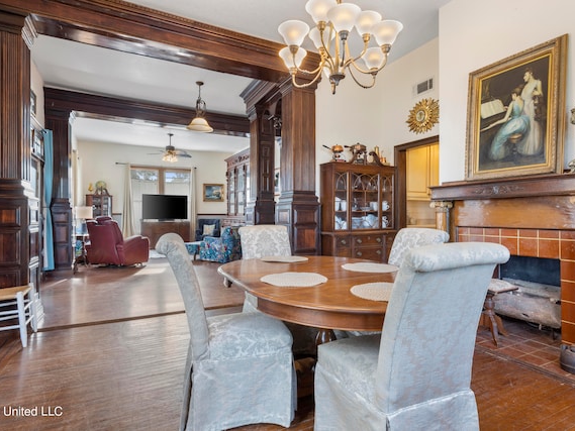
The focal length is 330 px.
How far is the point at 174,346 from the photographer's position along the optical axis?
2657 millimetres

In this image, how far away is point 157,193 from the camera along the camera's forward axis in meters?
9.92

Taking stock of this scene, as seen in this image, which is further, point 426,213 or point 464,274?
point 426,213

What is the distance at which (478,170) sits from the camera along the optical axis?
292 cm

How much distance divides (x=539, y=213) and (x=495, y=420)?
1.57 meters

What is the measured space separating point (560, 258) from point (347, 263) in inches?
61.4

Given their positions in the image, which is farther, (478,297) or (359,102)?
(359,102)

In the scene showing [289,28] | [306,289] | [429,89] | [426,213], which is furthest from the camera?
[426,213]

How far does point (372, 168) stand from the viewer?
460cm

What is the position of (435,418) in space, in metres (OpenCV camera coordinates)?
(0.54, 0.75, 1.21)

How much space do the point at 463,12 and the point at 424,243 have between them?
2388 millimetres

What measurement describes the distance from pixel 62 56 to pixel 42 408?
4355 mm

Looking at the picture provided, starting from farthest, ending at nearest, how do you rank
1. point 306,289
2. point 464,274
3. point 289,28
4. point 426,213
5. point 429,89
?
point 426,213
point 429,89
point 289,28
point 306,289
point 464,274

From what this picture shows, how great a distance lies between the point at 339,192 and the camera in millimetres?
4446

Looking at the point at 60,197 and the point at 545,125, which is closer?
the point at 545,125

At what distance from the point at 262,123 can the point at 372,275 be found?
421 cm

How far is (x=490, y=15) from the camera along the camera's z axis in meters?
2.91

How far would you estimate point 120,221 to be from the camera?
9.51 meters

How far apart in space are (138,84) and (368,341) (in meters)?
5.33

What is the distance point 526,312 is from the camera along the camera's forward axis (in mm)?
2816

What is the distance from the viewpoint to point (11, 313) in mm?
2763

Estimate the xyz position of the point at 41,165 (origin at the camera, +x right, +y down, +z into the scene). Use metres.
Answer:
(-3.74, -0.77, 5.19)

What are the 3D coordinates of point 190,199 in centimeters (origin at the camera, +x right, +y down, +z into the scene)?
(-294, -49, 1022)
